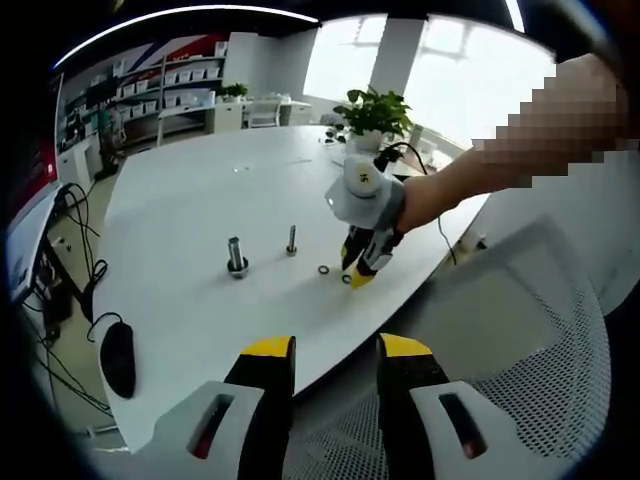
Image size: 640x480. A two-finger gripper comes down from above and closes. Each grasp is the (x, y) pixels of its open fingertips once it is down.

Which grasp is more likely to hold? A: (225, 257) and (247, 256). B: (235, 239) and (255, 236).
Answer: A

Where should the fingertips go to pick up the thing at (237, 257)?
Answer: [[224, 257], [247, 254]]

